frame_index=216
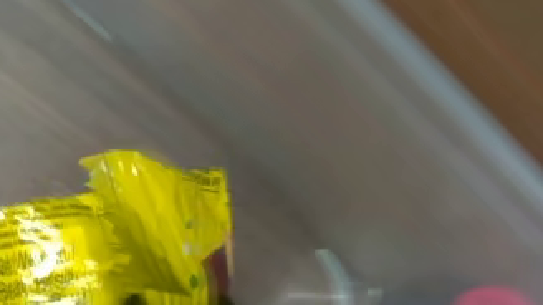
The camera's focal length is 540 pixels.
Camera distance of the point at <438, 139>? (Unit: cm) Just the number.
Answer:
20.1
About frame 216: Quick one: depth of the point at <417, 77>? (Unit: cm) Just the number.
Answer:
18.8
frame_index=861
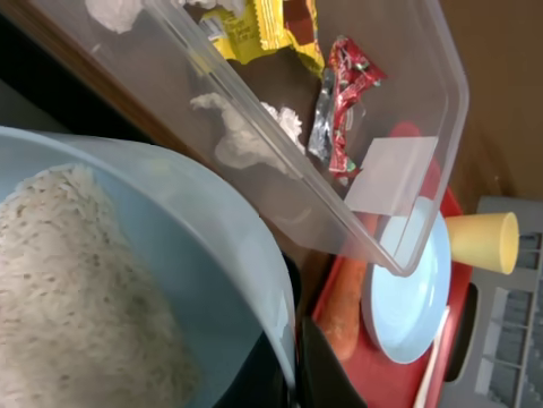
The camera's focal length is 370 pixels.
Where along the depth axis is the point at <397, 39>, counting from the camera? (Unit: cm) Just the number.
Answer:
28.6
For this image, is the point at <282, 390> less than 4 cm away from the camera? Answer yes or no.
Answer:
no
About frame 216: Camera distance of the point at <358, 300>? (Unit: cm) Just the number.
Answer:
26.9
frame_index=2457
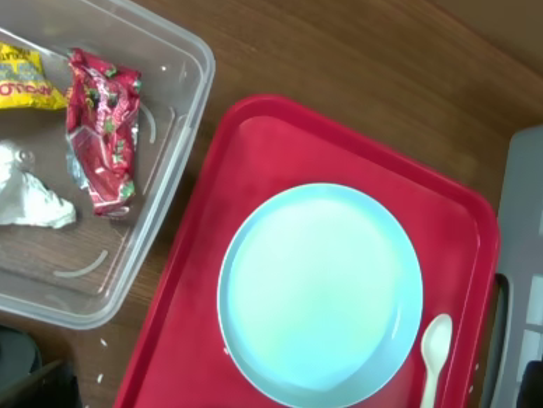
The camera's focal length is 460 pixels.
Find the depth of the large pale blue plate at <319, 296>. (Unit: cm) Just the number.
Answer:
38.7
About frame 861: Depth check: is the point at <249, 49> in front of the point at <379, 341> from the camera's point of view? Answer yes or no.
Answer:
yes
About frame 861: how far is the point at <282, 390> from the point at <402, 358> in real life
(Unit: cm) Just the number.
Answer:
37.4
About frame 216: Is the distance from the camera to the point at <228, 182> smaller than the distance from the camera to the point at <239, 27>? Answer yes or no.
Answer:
no
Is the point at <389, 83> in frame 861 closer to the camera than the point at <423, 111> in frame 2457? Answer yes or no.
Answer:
yes
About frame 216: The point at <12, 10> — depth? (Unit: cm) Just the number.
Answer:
20.7
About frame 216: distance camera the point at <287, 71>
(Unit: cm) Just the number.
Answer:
20.6
